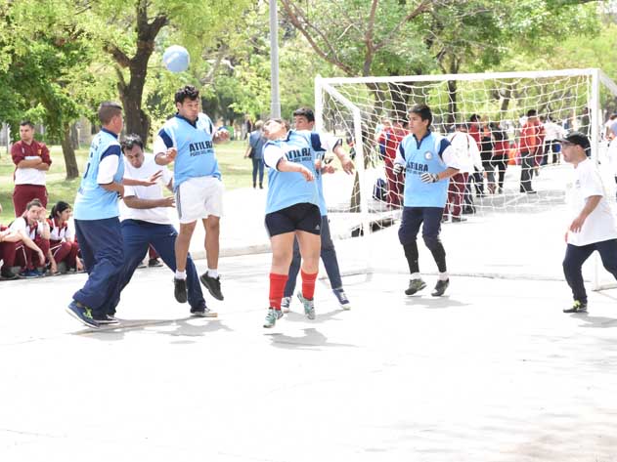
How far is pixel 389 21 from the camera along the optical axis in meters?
24.3

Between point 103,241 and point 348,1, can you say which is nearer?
point 103,241

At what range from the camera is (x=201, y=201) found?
35.6 ft

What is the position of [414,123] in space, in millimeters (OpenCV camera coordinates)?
(1019, -1038, 11704)

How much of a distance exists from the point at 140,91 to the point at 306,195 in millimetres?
20341

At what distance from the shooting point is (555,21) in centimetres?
3021

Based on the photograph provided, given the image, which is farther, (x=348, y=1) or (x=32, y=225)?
(x=348, y=1)

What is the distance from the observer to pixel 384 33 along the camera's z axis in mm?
24341

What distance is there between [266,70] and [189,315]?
3941cm

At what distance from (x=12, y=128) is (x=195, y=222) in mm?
16847

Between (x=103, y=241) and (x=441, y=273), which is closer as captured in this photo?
(x=103, y=241)

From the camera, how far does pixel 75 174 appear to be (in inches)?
1415

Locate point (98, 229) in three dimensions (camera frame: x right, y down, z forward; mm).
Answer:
(-1746, -16, 10049)

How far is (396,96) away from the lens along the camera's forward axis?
25281 mm

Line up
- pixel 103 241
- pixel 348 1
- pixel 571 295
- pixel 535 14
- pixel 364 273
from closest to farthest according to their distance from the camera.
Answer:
pixel 103 241, pixel 571 295, pixel 364 273, pixel 348 1, pixel 535 14

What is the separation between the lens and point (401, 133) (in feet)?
69.7

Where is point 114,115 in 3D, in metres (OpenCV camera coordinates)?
(-1.62, -0.97, 10.15)

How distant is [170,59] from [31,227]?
5.69 meters

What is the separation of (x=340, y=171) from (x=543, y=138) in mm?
8598

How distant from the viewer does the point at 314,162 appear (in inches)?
416

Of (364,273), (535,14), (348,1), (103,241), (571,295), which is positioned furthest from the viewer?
(535,14)

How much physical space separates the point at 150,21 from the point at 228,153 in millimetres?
28816

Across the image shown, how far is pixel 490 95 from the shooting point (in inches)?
1054
